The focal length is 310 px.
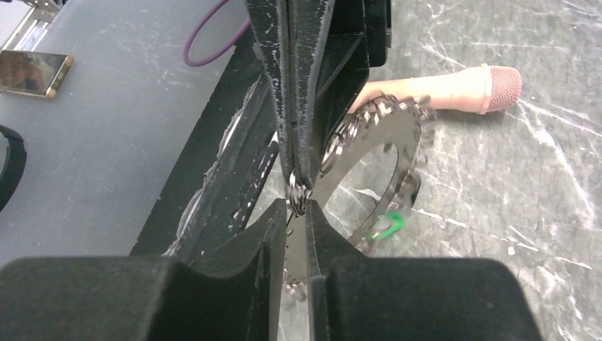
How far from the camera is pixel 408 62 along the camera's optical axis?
36.9 cm

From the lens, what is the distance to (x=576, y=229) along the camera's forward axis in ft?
0.91

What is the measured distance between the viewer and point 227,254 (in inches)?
3.20

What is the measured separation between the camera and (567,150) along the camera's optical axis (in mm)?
300

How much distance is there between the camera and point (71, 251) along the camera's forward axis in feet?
1.24

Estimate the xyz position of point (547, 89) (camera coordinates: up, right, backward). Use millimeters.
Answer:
(84, 256, -324)

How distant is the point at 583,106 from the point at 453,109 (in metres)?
0.13

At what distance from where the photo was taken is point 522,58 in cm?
34.0

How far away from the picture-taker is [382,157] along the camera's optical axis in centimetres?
33.8

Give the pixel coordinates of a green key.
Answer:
[385, 226]

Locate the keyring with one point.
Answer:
[390,121]

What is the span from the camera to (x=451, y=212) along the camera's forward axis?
304 mm

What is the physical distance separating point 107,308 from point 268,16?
11.8 centimetres

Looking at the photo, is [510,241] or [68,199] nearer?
[510,241]

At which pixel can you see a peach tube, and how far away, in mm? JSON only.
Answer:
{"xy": [440, 85], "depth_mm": 310}

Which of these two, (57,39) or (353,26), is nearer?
(353,26)

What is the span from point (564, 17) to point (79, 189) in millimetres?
630

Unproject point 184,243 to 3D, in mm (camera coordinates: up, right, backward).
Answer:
(-84, -139, -349)

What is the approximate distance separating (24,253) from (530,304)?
571mm
